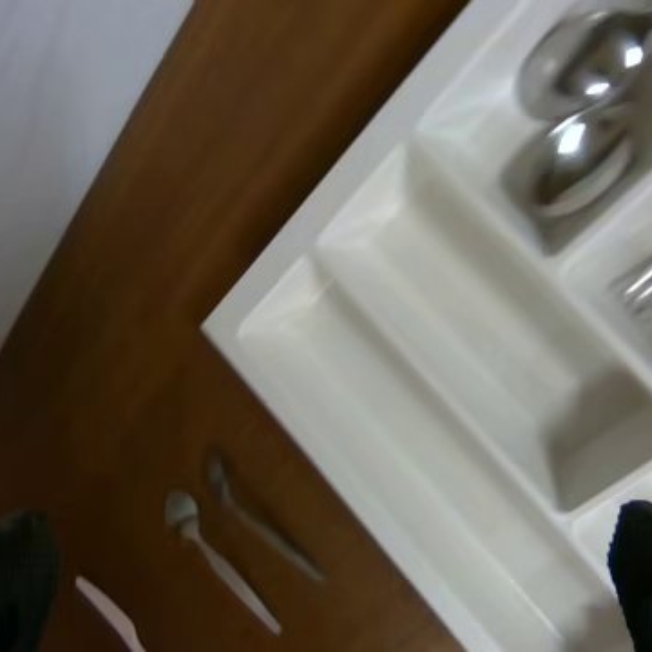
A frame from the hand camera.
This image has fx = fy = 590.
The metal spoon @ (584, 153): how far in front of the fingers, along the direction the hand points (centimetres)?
23.7 centimetres
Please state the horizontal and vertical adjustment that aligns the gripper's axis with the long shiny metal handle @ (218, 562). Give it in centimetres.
Left 9.8 centimetres; down 30.7 centimetres
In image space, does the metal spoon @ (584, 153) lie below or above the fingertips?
Above
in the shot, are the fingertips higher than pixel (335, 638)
Yes
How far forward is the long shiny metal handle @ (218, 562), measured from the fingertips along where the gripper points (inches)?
10.7 inches
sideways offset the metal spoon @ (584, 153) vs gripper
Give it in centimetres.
Right 12.5 centimetres
